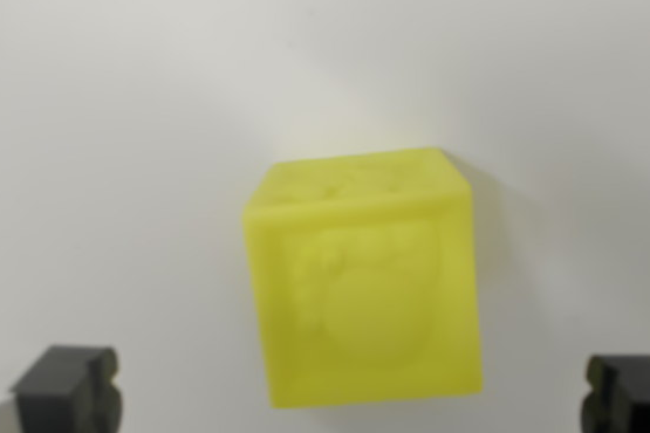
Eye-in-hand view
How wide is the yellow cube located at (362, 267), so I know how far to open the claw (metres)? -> I'd put it at 0.054m.
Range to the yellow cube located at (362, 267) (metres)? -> It's 0.143m away.
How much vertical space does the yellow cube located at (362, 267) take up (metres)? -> It's 0.049m tall.
